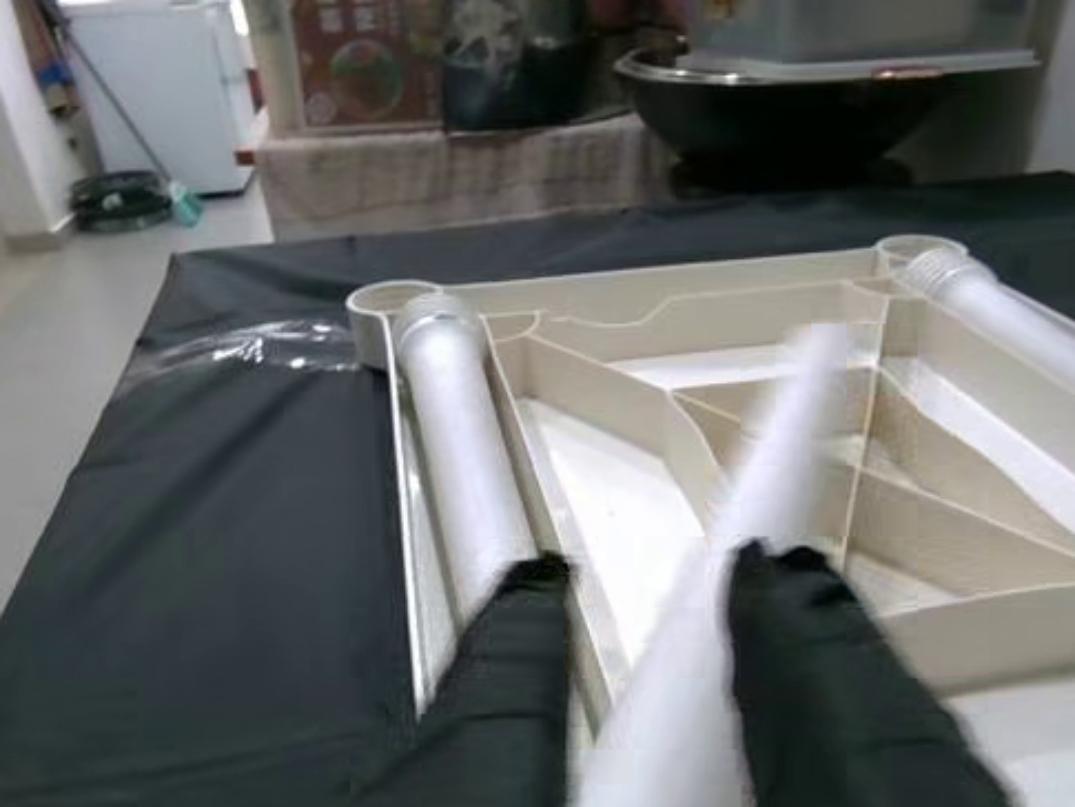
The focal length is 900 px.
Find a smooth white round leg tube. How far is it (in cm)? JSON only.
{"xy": [442, 344], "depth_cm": 43.8}
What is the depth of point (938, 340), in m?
0.481
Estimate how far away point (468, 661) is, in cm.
8.0
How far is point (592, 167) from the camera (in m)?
1.177
